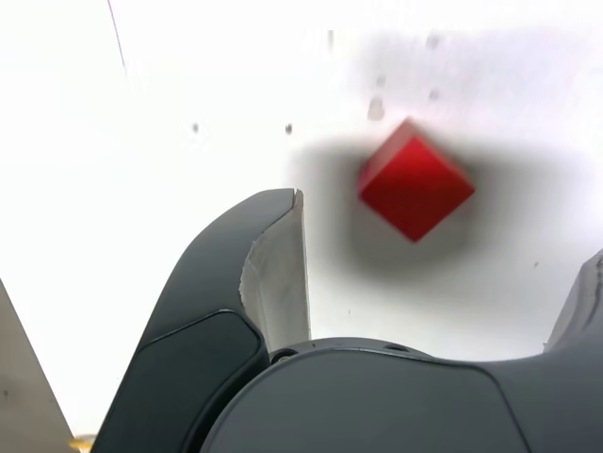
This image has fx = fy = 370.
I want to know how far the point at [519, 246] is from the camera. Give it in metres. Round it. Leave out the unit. 0.22
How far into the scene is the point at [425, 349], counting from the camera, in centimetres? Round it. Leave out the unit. 27
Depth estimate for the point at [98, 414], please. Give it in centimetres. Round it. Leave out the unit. 39
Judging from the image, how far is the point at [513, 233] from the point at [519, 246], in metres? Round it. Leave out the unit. 0.01
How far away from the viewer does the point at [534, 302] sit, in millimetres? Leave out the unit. 235
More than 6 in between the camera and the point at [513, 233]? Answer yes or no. Yes
